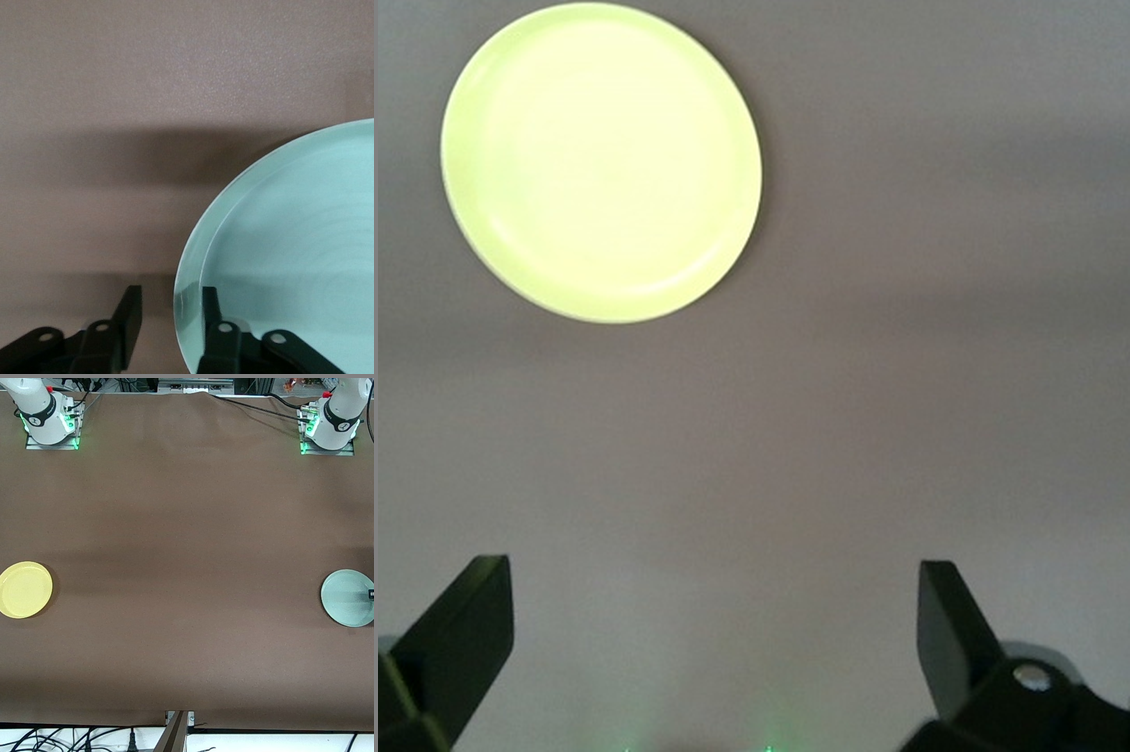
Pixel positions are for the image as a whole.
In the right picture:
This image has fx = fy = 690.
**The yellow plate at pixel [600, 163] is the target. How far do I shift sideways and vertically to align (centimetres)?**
8.7 to the left, then 12.7 up

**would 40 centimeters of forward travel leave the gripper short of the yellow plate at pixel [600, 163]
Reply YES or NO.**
NO.

